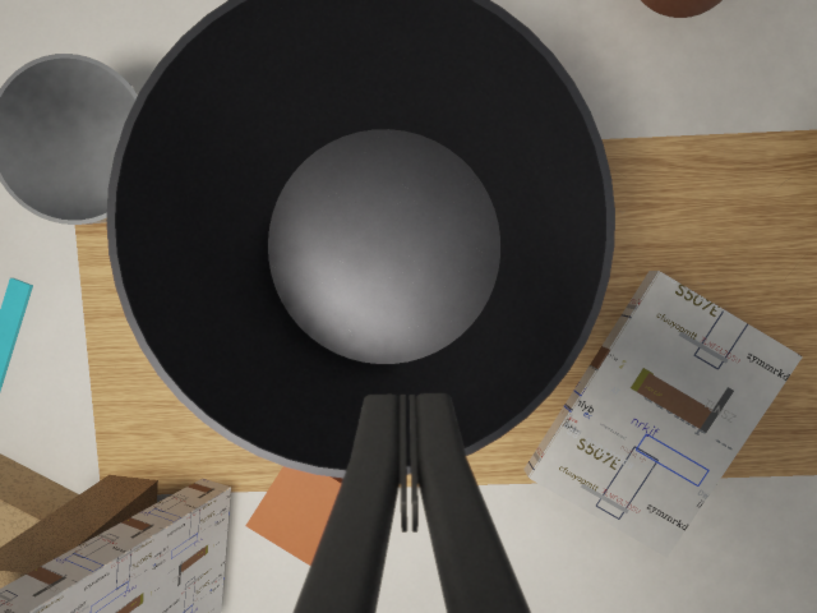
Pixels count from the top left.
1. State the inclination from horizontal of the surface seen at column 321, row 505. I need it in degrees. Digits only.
0
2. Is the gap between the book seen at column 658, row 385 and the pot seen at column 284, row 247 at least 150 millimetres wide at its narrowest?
No
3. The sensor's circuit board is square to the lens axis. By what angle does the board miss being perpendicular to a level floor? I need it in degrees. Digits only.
85
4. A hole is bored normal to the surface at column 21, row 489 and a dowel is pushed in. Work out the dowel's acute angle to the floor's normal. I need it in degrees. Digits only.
90
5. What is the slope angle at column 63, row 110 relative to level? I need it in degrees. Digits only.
79
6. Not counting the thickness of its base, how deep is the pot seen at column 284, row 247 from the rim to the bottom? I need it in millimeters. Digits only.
153
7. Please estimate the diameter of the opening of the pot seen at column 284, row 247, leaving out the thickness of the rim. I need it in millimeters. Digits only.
215
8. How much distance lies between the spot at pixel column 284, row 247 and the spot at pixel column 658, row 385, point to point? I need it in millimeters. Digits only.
306
